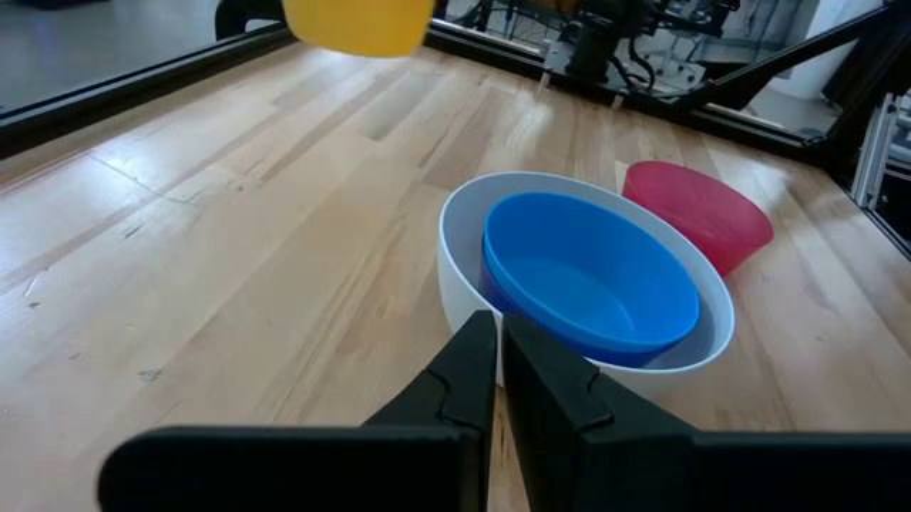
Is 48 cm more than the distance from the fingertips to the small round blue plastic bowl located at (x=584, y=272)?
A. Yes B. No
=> A.
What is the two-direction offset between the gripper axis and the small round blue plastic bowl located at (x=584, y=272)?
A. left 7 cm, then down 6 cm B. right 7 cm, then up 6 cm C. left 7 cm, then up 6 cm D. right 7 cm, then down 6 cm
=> D.
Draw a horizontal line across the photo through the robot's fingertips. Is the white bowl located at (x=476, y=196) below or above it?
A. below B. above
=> B.
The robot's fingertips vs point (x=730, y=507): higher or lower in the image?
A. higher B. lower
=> A.
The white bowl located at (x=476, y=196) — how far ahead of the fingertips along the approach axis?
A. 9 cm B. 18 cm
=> B.
